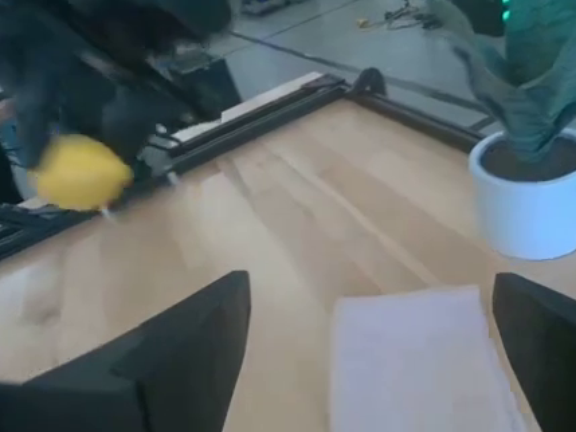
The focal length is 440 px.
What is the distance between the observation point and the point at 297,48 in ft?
12.843

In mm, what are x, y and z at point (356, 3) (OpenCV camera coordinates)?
(685, -2110, 4328)

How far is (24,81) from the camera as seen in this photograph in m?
0.270

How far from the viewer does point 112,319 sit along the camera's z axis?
0.458 metres

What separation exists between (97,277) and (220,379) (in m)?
0.492

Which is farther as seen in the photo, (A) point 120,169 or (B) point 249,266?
(B) point 249,266

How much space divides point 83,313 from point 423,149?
1.389 ft

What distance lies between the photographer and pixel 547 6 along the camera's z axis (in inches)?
9.13

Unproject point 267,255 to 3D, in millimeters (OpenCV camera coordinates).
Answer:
(-19, 41, 457)

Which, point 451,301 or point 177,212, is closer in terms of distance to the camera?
point 451,301

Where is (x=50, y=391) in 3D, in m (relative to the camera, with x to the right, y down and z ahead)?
(-0.024, 0.018, 0.047)

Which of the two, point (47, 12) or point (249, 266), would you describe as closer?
point (47, 12)

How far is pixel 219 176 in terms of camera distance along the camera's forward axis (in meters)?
0.648

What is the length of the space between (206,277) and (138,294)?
2.99 inches

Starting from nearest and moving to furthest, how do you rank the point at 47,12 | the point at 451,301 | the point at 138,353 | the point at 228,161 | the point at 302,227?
the point at 138,353, the point at 47,12, the point at 451,301, the point at 302,227, the point at 228,161

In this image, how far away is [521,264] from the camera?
0.331 metres

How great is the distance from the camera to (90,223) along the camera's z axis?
66.2 cm

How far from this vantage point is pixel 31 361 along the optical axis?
44.9 cm

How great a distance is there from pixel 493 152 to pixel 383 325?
6.62 inches

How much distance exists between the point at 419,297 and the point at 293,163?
330 millimetres

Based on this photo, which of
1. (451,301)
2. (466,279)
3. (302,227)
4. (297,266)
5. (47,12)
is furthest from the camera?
(302,227)

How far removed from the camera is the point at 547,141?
0.300 meters

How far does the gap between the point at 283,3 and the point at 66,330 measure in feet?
16.914
